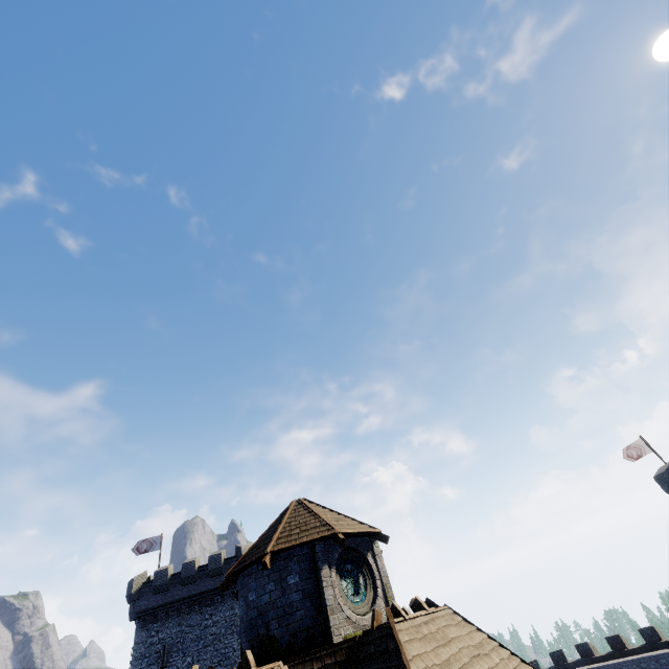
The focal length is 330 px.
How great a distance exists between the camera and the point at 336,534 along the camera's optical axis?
11609 millimetres

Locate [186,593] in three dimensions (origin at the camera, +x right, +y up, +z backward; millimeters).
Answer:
(-13860, -24242, -31344)

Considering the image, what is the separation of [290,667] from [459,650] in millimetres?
4687

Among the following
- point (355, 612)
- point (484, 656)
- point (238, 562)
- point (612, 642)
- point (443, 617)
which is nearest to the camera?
point (484, 656)

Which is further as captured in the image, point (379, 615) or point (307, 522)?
point (307, 522)

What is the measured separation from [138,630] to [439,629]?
3413cm

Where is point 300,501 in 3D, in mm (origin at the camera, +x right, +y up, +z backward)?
(-1494, -7332, -14711)

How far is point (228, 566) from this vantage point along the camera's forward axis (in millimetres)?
32688

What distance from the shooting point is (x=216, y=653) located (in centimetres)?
2883

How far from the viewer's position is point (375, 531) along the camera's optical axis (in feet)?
42.5

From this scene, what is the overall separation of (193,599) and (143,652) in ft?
16.5

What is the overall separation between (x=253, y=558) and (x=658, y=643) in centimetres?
4052

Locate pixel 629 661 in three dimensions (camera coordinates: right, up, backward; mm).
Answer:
(24208, -26779, -27422)

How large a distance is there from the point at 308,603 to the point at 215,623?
92.5ft

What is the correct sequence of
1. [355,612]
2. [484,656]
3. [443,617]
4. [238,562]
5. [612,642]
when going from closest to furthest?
1. [484,656]
2. [443,617]
3. [355,612]
4. [238,562]
5. [612,642]

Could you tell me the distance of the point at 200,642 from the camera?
29359 mm

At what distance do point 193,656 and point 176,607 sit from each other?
13.5 feet

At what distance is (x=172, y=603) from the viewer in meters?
31.0

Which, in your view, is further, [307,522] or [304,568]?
[307,522]

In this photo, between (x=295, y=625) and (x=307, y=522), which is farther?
(x=307, y=522)

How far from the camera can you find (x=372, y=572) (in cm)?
1253

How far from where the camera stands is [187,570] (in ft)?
105

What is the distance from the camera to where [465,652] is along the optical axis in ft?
30.2
